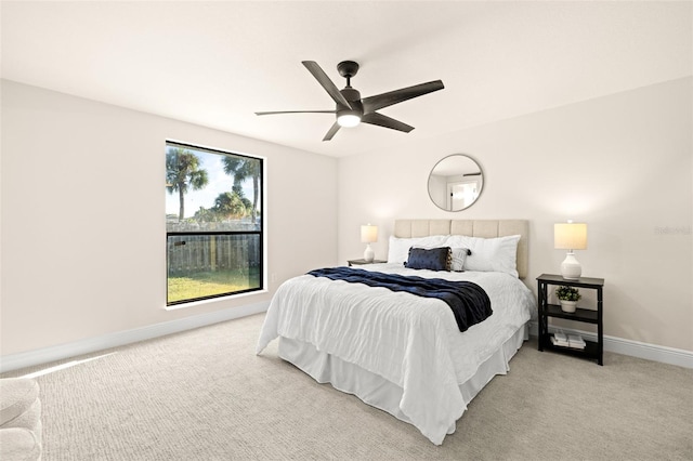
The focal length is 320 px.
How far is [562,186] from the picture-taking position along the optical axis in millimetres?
3543

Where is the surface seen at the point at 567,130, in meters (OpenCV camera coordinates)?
(2.40, -1.08, 3.48)

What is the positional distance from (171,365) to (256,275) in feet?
6.82

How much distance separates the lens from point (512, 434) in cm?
194

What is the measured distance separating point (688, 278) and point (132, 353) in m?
5.30

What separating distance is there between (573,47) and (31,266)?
4900 millimetres

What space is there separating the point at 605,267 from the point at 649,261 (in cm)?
33

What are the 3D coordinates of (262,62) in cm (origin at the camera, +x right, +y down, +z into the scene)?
(-67, -133, 255)

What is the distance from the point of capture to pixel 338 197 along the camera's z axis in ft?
19.6

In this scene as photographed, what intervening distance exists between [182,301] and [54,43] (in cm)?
292

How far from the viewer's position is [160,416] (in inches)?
85.2

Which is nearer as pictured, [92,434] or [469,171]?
[92,434]

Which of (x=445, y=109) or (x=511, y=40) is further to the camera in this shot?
(x=445, y=109)

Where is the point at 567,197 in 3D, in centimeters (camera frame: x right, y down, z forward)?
(242, -36, 351)

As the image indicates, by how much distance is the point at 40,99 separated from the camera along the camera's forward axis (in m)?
3.00

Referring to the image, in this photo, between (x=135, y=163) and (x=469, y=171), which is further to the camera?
(x=469, y=171)

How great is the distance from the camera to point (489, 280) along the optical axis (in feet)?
10.0

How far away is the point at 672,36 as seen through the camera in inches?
88.5

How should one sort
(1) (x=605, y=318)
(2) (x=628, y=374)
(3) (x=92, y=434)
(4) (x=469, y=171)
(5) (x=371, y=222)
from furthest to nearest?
(5) (x=371, y=222), (4) (x=469, y=171), (1) (x=605, y=318), (2) (x=628, y=374), (3) (x=92, y=434)

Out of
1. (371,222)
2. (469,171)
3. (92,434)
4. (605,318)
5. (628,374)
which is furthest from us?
(371,222)

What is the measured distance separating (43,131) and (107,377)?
2.34 meters

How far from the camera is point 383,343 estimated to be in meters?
2.19

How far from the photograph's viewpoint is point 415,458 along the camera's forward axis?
5.74 feet
